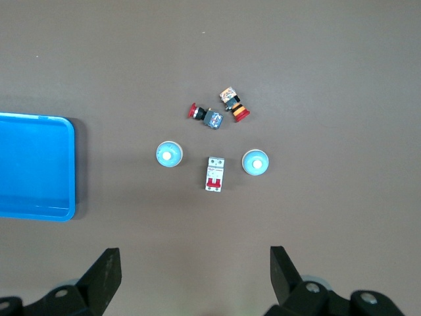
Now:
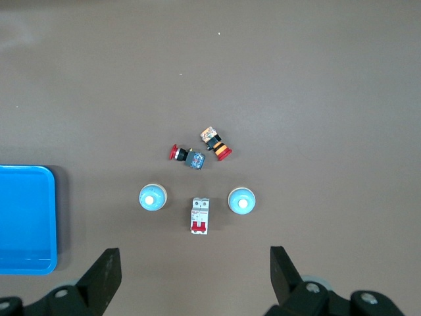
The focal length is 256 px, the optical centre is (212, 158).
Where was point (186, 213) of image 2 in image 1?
[201, 171]
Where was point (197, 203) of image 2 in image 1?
[212, 161]
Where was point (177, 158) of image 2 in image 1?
[195, 117]
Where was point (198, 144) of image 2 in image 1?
[217, 104]
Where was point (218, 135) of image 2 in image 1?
[237, 96]
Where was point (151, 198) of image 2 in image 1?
[168, 154]
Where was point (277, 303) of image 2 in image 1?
on the gripper
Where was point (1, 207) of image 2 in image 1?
[22, 155]
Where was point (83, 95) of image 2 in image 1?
[104, 48]
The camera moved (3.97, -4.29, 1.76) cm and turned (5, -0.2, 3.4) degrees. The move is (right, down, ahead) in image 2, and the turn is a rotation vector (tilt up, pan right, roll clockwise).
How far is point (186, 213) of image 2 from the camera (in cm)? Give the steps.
Match in image 1: (201, 171)
Lens distortion: small
With the camera's turn undone = (201, 171) rotated by (-5, 0.2, -3.4) degrees = (203, 194)
Disparity in y = 194 - 213 = -19 px
Pixels from centre = 194 - 158 = 36 px
Depth = (focal length * move down - pixels from centre * move ahead) / disparity = (256 * (-4.29) - 36 * 1.76) / (-19) = (-1098.24 - 63.36) / (-19) = -1161.6 / (-19) = 61.1 cm
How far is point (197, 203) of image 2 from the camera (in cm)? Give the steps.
Match in image 1: (212, 161)
Lens distortion: small
With the camera's turn undone = (212, 161) rotated by (-5, 0.2, -3.4) degrees = (214, 183)
Disparity in y = 183 - 203 = -20 px
Pixels from centre = 183 - 158 = 25 px
Depth = (focal length * move down - pixels from centre * move ahead) / disparity = (256 * (-4.29) - 25 * 1.76) / (-20) = (-1098.24 - 44) / (-20) = -1142.24 / (-20) = 57.1 cm
